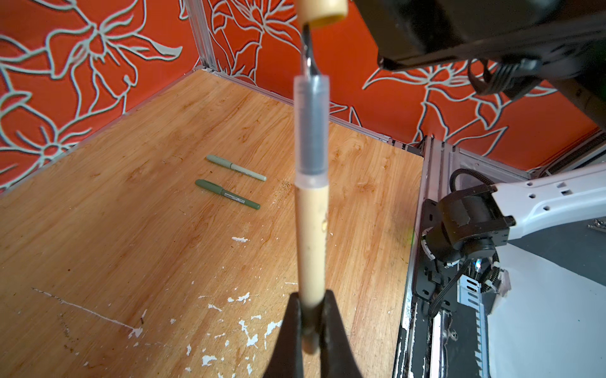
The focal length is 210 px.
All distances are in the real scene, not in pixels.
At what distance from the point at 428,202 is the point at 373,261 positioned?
0.189m

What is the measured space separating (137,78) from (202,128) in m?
0.220

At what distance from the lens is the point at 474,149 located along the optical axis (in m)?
0.569

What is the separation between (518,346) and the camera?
1.081ft

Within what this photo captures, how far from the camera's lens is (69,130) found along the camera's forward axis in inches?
18.07

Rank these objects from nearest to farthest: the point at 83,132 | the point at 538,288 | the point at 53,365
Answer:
1. the point at 53,365
2. the point at 538,288
3. the point at 83,132

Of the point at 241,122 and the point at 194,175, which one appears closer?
the point at 194,175

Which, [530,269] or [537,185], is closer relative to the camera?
[537,185]

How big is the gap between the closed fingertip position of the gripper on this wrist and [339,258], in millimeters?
302

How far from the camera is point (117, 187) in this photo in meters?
0.413

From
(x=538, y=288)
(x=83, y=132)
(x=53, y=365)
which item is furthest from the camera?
(x=83, y=132)

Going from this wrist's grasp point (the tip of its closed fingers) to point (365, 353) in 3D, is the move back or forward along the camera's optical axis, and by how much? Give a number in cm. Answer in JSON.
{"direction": "forward", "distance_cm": 21.2}

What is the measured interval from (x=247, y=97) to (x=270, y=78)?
4.95 inches

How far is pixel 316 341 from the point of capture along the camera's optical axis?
87mm

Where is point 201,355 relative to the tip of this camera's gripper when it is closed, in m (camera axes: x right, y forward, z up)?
(-0.143, 0.192, -0.169)

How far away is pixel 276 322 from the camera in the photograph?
0.317 m

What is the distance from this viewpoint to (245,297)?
0.332 m

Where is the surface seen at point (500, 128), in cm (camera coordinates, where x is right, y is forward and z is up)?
(46.7, 51.1, 12.1)

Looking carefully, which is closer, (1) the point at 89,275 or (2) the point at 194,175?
(1) the point at 89,275

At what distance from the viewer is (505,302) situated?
0.363 meters

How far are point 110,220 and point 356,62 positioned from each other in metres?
0.618

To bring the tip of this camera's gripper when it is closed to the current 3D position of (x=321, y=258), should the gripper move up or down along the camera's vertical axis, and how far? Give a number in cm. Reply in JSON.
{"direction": "up", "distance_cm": 2.4}

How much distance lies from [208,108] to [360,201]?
457 millimetres

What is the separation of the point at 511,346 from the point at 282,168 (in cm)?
48.3

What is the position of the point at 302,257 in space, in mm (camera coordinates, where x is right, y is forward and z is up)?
(-2, 81, -27)

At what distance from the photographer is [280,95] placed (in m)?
0.714

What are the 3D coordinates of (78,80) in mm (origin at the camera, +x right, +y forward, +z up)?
(-480, 445, 202)
